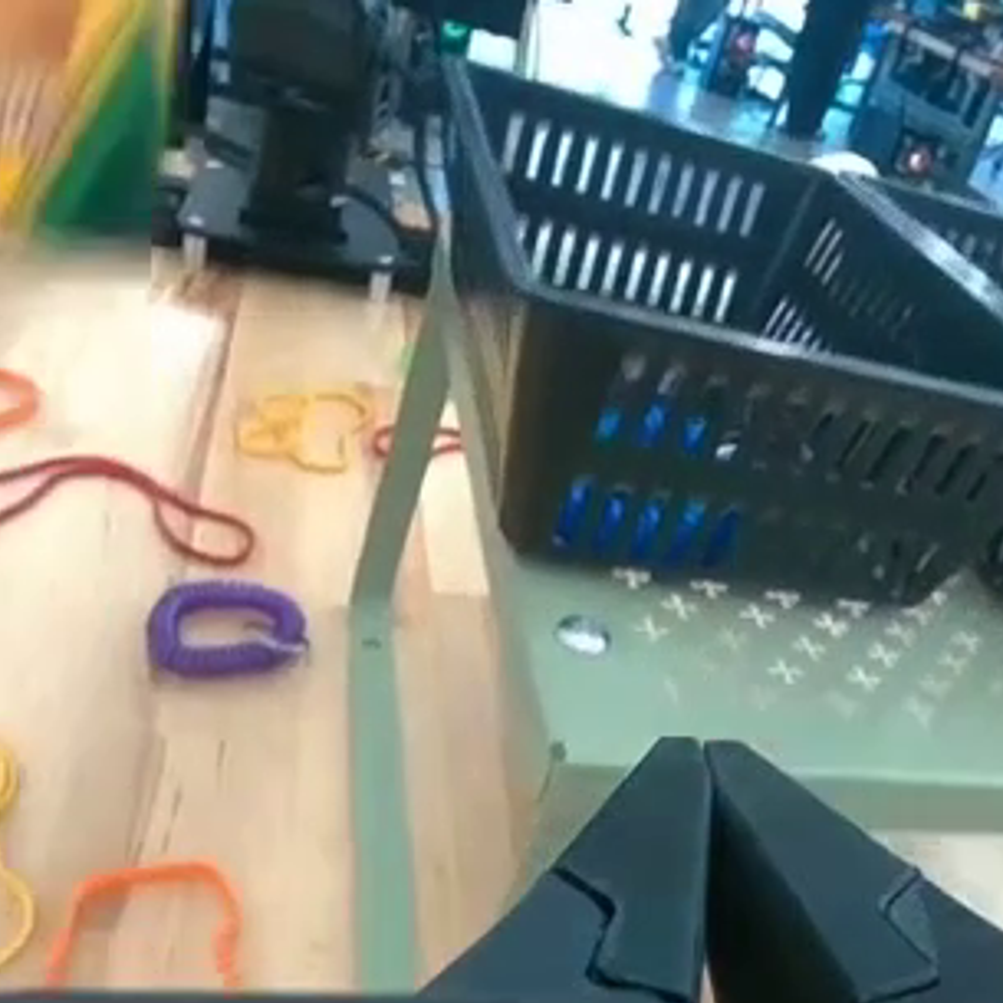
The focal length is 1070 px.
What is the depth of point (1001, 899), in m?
0.380
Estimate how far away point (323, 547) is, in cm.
43.4
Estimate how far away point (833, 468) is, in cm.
17.8
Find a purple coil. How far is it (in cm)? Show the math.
Position in the image: (254, 656)
Edge pixels: (149, 631), (304, 631)
Apparent span = 304 - 149 = 155 px
Real span: about 5.1 cm
Depth = focal length * real span / apparent span = 1070 * 5.1 / 155 = 35.2 cm
